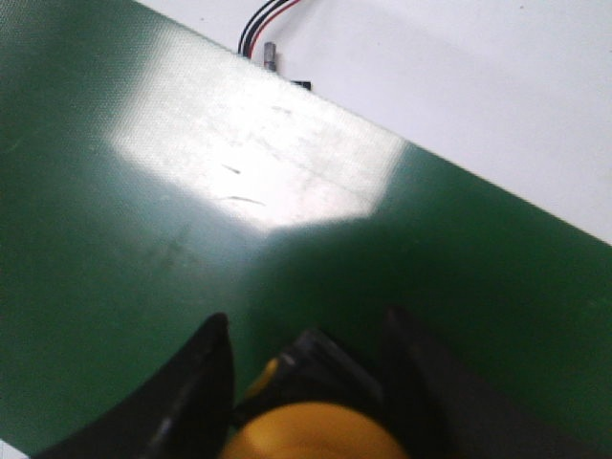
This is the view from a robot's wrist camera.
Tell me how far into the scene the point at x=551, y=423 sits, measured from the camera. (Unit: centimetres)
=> 15.0
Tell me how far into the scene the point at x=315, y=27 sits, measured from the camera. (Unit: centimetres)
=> 23.5
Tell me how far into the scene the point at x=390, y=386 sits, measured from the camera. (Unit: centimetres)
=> 8.4
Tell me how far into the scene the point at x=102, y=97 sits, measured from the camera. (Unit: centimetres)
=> 16.2
